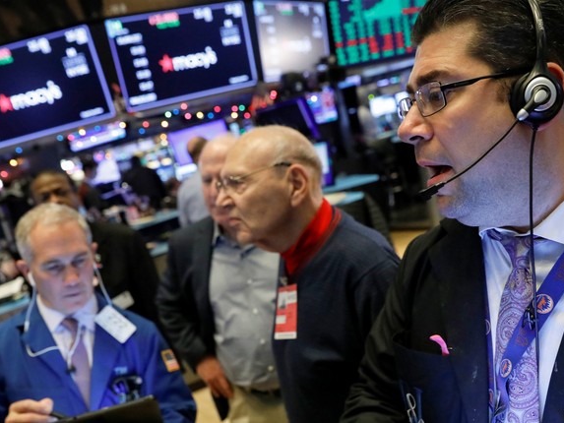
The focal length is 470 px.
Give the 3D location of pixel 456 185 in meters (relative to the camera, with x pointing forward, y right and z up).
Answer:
(0.90, 0.34, 0.05)

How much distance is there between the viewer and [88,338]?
1.79m

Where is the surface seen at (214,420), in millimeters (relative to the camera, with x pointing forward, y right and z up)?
(3482, -500, -1544)

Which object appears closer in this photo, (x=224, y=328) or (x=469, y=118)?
(x=469, y=118)

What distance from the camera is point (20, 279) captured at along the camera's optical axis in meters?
3.33

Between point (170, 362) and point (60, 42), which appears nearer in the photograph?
point (170, 362)

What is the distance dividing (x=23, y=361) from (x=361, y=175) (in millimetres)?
4959

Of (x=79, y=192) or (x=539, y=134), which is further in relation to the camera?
(x=79, y=192)

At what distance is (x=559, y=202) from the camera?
0.88 metres

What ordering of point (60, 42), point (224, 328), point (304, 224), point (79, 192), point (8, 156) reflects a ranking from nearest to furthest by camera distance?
point (304, 224) < point (224, 328) < point (60, 42) < point (8, 156) < point (79, 192)

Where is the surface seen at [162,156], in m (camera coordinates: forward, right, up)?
(9.48, -2.38, 1.09)

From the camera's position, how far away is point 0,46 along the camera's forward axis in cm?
317

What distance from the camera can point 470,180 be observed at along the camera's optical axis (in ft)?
2.88

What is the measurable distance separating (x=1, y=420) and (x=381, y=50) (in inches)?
202

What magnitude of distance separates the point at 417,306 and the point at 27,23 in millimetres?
3281

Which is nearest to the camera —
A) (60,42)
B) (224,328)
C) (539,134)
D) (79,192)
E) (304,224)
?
(539,134)

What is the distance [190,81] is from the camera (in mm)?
3771

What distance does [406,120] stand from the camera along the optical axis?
0.96 m

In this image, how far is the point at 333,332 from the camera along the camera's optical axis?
4.79ft

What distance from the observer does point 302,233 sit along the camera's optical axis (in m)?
1.64

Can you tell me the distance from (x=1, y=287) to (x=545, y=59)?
3.62 m

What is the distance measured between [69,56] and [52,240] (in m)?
2.06

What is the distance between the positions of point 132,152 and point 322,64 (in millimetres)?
5449
